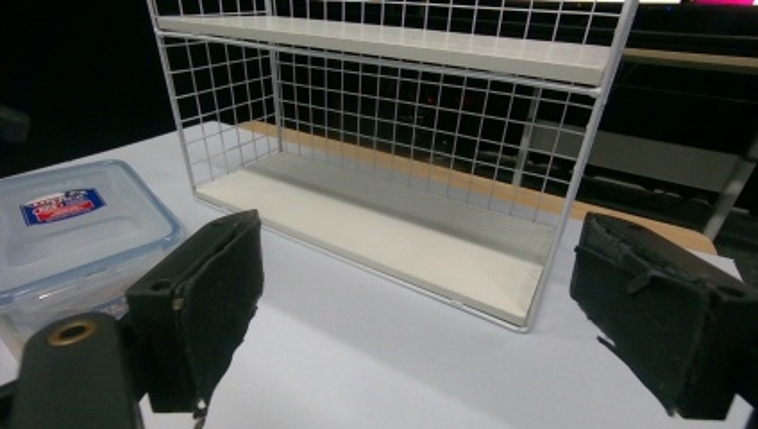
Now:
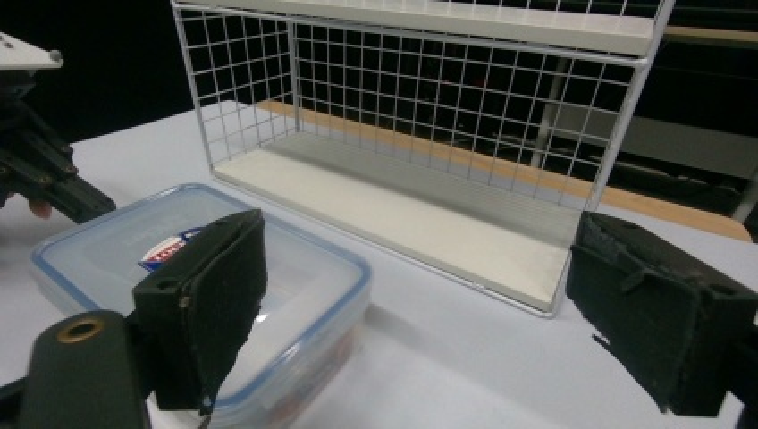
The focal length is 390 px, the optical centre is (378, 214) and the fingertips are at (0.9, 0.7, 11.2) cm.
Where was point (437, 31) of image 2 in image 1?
[413, 60]
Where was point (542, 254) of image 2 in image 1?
[518, 270]
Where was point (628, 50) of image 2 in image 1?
[586, 81]
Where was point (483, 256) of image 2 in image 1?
[460, 273]
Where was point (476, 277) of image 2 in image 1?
[453, 294]
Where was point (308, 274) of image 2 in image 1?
[285, 294]
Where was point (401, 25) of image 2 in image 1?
[379, 54]
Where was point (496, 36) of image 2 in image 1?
[469, 66]
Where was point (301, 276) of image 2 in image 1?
[278, 295]
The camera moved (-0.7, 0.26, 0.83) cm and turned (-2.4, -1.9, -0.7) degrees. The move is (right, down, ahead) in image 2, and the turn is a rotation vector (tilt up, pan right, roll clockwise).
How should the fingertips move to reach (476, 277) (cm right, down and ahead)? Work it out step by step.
Match in image 1: (453, 294)
Lens distortion: small
Corrected for the turn = (453, 294) rotated by (2.4, 1.9, 0.7) degrees = (465, 279)
Parallax in x = 465 − 476 = -11 px
Pixels from centre = 465 − 378 = 87 px
Depth = (focal length × move right − pixels from centre × move ahead) ÷ parallax = (390 × (-0.7) − 87 × 0.83) ÷ (-11) = (-273 − 72.21) ÷ (-11) = -345.21 ÷ (-11) = 31.4 cm
Right of the camera = (x − centre x) × depth ÷ focal length = (476 − 378) × 31.4 ÷ 390 = 7.9 cm
Down from the camera = (y − centre y) × depth ÷ focal length = (277 − 214) × 31.4 ÷ 390 = 5.1 cm
From the fingertips = (right, down, depth) − fingertips = (7.9, 5.1, 31.4) − (0.9, 0.7, 11.2) = (7.0, 4.4, 20.2) cm
Between the fingers? no
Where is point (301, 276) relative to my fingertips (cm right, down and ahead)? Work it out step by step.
Match in image 1: (278, 295)
Lens distortion: small
Corrected for the turn = (278, 295) rotated by (2.4, 1.9, 0.7) degrees = (292, 276)
Parallax in x = 292 − 301 = -9 px, too small to triangulate
Depth by eye ≈ 24.5 cm
Right of the camera = (x − centre x) × depth ÷ focal length = (301 − 378) × 24.5 ÷ 390 = -4.8 cm
Down from the camera = (y − centre y) × depth ÷ focal length = (276 − 214) × 24.5 ÷ 390 = 3.9 cm
From the fingertips = (right, down, depth) − fingertips = (-4.8, 3.9, 24.5) − (0.9, 0.7, 11.2) = (-5.7, 3.2, 13.3) cm
Between the fingers? no
